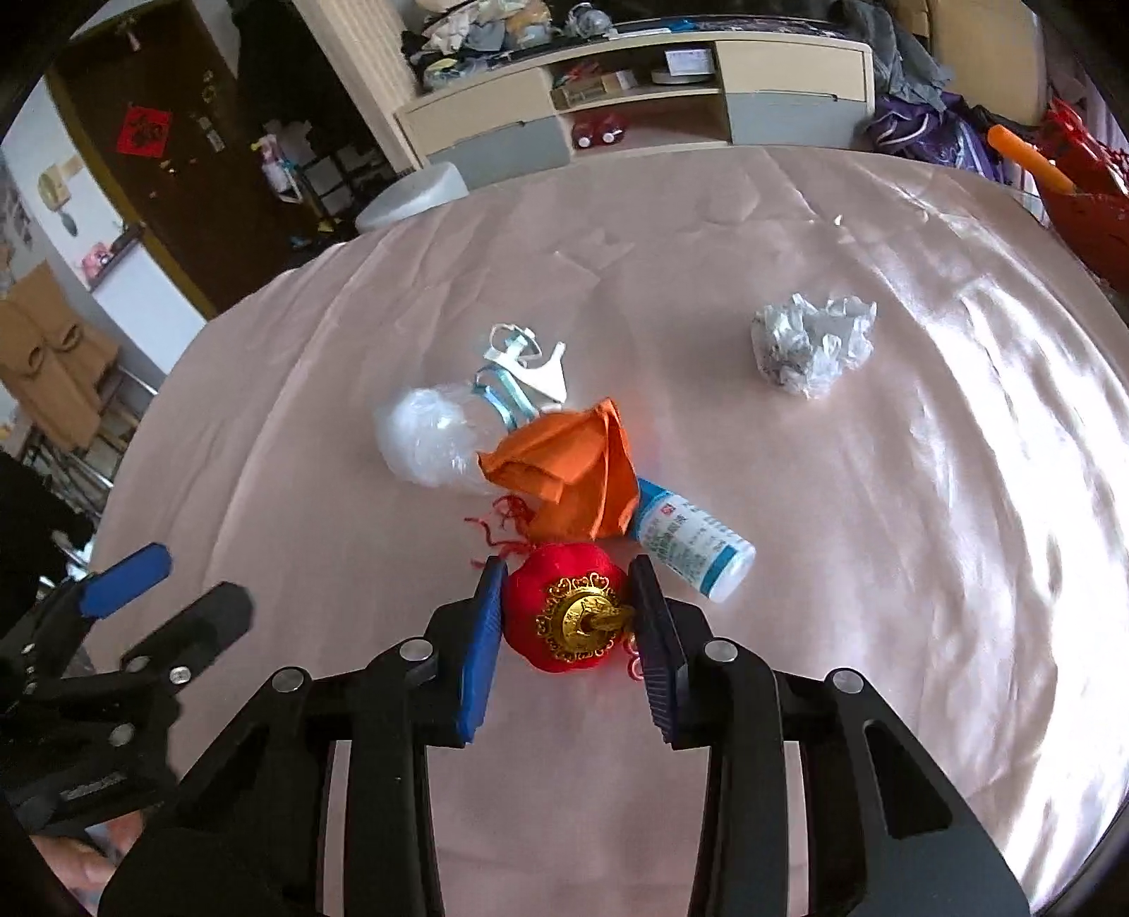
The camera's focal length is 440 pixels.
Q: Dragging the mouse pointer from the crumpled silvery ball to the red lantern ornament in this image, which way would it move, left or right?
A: left
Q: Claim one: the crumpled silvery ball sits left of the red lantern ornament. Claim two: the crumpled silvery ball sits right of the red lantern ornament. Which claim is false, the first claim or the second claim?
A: the first claim
